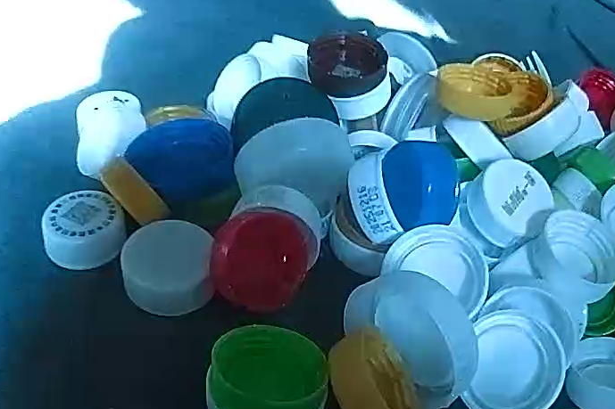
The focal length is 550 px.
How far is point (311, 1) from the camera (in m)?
0.352
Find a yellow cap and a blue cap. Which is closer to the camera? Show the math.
Yellow cap: pixel (370, 385), depth ≈ 13.3 cm
Blue cap: pixel (420, 171), depth ≈ 15.7 cm
Comparison: 13.3 < 15.7
Closer to the camera: yellow cap
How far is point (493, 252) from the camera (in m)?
0.160
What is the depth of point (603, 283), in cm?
14.7
